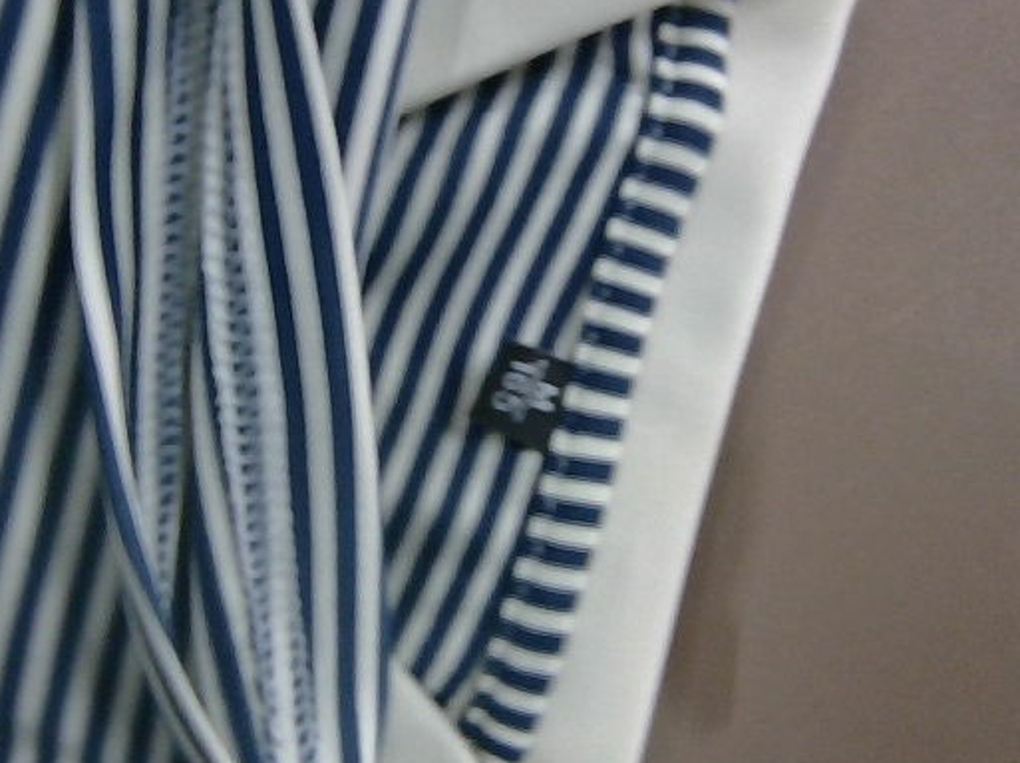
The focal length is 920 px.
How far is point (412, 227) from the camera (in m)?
0.138
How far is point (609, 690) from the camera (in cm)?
14.5
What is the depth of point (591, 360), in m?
0.142
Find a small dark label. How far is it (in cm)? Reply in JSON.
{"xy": [521, 398], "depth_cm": 13.9}
